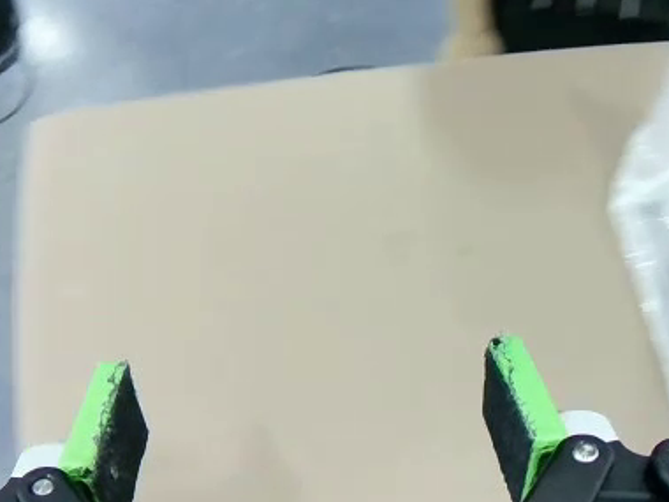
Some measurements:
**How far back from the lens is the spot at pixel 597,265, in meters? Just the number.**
0.505

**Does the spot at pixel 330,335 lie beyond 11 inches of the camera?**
yes

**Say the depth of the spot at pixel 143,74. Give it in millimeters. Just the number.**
1624

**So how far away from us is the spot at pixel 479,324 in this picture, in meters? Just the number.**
0.489

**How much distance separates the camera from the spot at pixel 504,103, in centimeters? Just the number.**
56.0

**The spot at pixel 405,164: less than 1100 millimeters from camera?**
yes

